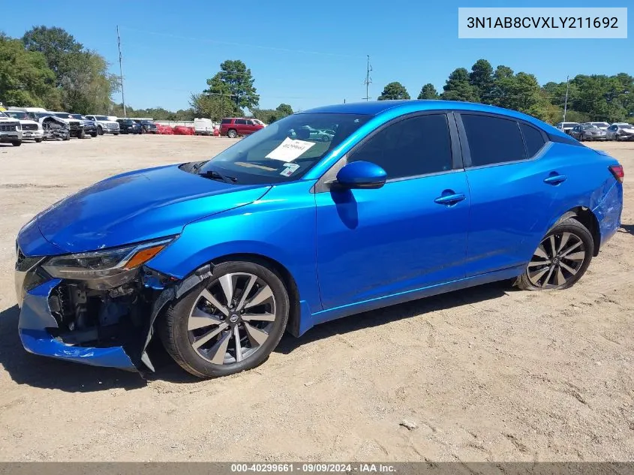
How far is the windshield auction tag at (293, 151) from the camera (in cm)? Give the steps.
Edge pixels: (265, 157), (315, 143)
Actual span ≈ 37.9 cm
Span in pixels = √((315 - 265)² + (157 - 143)²) = 52 px
Focal length ≈ 500 px
Distance = focal length · actual span / span in pixels = 500 · 37.9 / 52 = 364.4 cm
